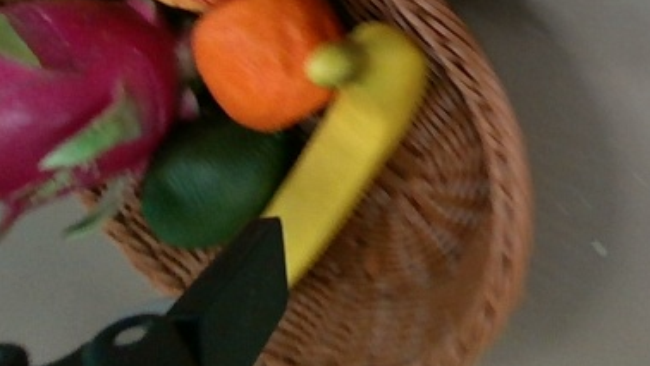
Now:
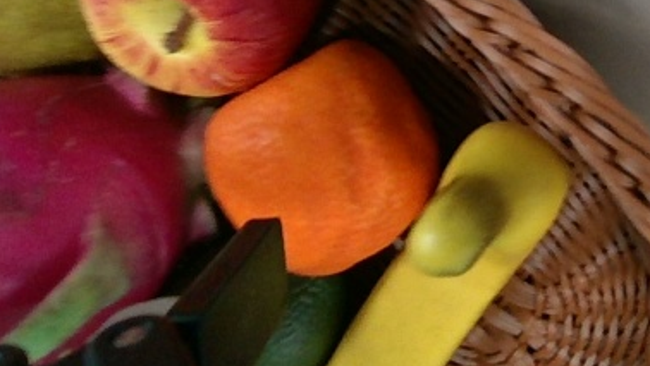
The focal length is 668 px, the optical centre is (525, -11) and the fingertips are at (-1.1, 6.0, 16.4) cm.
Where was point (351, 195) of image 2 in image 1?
[286, 70]
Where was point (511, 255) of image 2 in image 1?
[388, 109]
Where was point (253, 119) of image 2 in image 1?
[225, 18]
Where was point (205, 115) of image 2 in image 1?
[193, 27]
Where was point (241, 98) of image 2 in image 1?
[218, 7]
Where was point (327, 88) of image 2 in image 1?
[275, 2]
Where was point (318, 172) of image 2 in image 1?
[265, 54]
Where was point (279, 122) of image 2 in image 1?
[242, 22]
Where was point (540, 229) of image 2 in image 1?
[408, 95]
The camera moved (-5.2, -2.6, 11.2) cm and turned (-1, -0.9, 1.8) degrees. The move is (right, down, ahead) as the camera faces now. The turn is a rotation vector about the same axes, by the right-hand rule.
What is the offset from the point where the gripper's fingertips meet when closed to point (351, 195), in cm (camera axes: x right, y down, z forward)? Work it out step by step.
Same point in image 1: (286, 70)
Lens distortion: small
Without the rotation = (286, 70) rotated by (1, 0.9, -1.8) degrees = (301, 65)
Shift in y = 65 - 195 = -130 px
Pixels from centre = 65 - (-11) = 76 px
Depth = (focal length × move down - pixels from centre × move ahead) / shift = (668 × (-2.6) - 76 × 11.2) / (-130) = (-1736.8 - 851.2) / (-130) = -2588 / (-130) = 19.9 cm
Right of the camera = (x - centre x) × depth / focal length = (351 - 525) × 19.9 / 668 = -5.2 cm
Down from the camera = (y - centre y) × depth / focal length = (195 - (-11)) × 19.9 / 668 = 6.1 cm
Offset = (right, down, depth) - fingertips = (-5.2, 6.1, 19.9) - (-1.1, 6.0, 16.4) = (-4.1, 0.1, 3.5) cm
If I closed now, would that point be between the fingertips? no
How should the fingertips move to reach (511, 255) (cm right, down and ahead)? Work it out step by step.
Same point in image 1: (388, 109)
Lens distortion: small
Without the rotation = (388, 109) rotated by (1, 0.9, -1.8) degrees = (403, 101)
Shift in y = 101 - 255 = -154 px
Pixels from centre = 101 - (-11) = 112 px
Depth = (focal length × move down - pixels from centre × move ahead) / shift = (668 × (-2.6) - 112 × 11.2) / (-154) = (-1736.8 - 1254.4) / (-154) = -2991.2 / (-154) = 19.4 cm
Right of the camera = (x - centre x) × depth / focal length = (511 - 525) × 19.4 / 668 = -0.4 cm
Down from the camera = (y - centre y) × depth / focal length = (255 - (-11)) × 19.4 / 668 = 7.7 cm
Offset = (right, down, depth) - fingertips = (-0.4, 7.7, 19.4) - (-1.1, 6.0, 16.4) = (0.7, 1.7, 3.0) cm
If I closed now, would that point be between the fingertips? no
